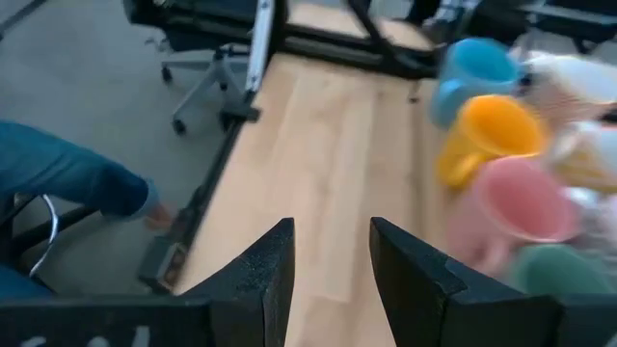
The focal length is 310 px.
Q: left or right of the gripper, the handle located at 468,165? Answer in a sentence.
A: I'd say right.
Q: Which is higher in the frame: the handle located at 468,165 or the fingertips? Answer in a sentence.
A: The handle located at 468,165 is higher in the frame.
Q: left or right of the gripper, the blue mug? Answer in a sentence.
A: I'd say right.
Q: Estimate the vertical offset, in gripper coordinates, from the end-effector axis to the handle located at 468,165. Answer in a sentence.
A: Go 2.1 inches down.
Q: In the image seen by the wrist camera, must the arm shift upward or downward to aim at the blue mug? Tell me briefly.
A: Looks like up.
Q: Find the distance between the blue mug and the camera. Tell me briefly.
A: Estimated at 16.2 inches.
